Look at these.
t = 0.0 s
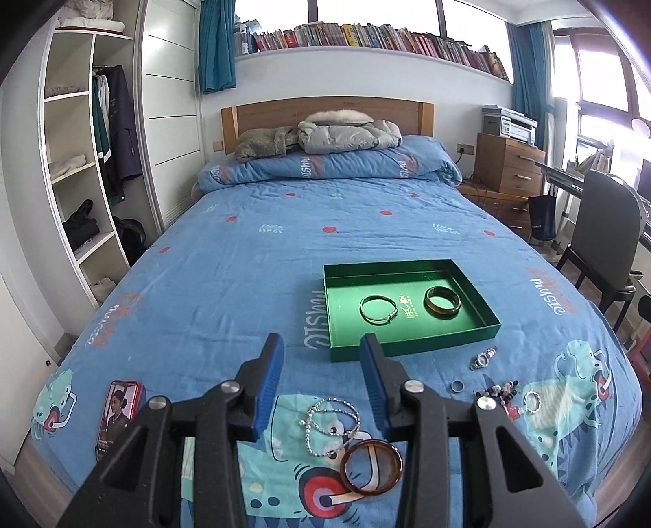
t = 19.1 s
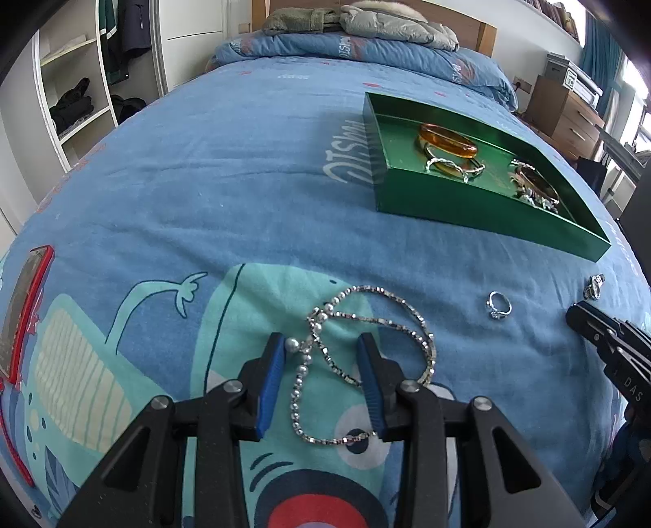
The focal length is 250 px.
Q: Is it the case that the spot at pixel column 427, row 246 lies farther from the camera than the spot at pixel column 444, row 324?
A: Yes
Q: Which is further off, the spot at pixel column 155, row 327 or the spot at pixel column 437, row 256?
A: The spot at pixel column 437, row 256 is the farther one.
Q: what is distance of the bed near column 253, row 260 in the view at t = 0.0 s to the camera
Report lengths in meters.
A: Maybe 0.605 m.
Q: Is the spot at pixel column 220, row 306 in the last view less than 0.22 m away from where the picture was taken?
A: Yes
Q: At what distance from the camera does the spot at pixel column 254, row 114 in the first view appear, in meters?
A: I'd say 1.490 m.
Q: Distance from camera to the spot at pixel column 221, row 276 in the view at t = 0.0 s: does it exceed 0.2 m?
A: Yes
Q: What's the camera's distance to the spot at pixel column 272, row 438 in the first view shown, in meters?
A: Its depth is about 0.263 m.
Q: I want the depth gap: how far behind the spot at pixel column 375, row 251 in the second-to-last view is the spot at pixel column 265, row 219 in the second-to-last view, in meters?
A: My estimate is 0.203 m.
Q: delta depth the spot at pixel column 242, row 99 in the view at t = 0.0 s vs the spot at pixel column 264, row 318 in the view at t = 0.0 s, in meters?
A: I'd say 1.018 m.
